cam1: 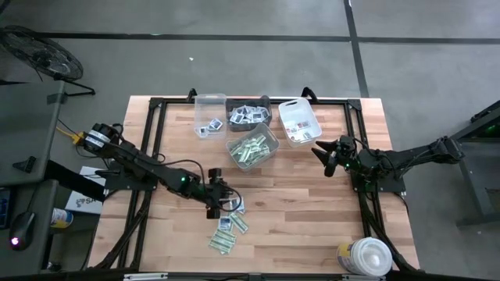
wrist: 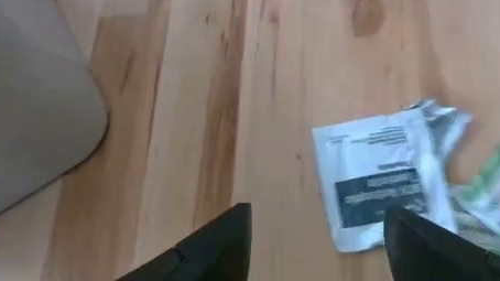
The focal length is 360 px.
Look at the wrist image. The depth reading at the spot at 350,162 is one hundred fifty-eight millimetres.
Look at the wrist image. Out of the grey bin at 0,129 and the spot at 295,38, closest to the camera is the grey bin at 0,129.
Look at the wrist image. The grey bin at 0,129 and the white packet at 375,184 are one hundred forty-eight millimetres apart.
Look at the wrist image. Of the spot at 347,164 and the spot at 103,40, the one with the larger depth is the spot at 103,40.
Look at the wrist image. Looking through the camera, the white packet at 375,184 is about one hundred fifty-one millimetres away.
